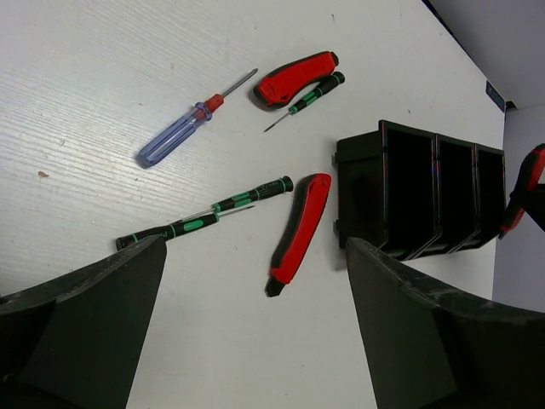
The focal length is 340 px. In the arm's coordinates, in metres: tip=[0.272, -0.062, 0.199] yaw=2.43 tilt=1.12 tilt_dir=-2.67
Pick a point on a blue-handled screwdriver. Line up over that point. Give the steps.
Blue-handled screwdriver: at (169, 140)
Spot straight below the gripper: (133, 242)
Gap right in the image ≈ 0.022 m
Gap up in the image ≈ 0.093 m
Image right, in the arm's axes = (cos(yaw), sin(yaw)) = (cos(2.43), sin(2.43)) = (-0.757, 0.653)
Image up, in the arm's axes = (-sin(yaw), cos(yaw)) = (-0.653, -0.757)
Move = gap right · image right + gap up · image up = 0.022 · (-0.757, 0.653) + 0.093 · (-0.653, -0.757) = (-0.077, -0.056) m
Goal = tip + move = (0.272, -0.062) + (-0.077, -0.056) = (0.195, -0.118) m
Length of the move = √((-0.077)² + (-0.056)²) = 0.095 m
Lined up before moving (within 0.02 m)? 0.095 ≥ 0.02, so no
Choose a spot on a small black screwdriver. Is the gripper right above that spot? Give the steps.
Small black screwdriver: at (329, 83)
Spot straight below the gripper: (133, 242)
Gap right in the image ≈ 0.227 m
Gap up in the image ≈ 0.204 m
Image right, in the arm's axes = (cos(yaw), sin(yaw)) = (cos(2.43), sin(2.43)) = (-0.757, 0.653)
Image up, in the arm's axes = (-sin(yaw), cos(yaw)) = (-0.653, -0.757)
Move = gap right · image right + gap up · image up = 0.227 · (-0.757, 0.653) + 0.204 · (-0.653, -0.757) = (-0.305, -0.006) m
Goal = tip + move = (0.272, -0.062) + (-0.305, -0.006) = (-0.033, -0.068) m
Length of the move = √((-0.305)² + (-0.006)²) = 0.305 m
Lined up (within 0.02 m)? 0.305 ≥ 0.02, so no
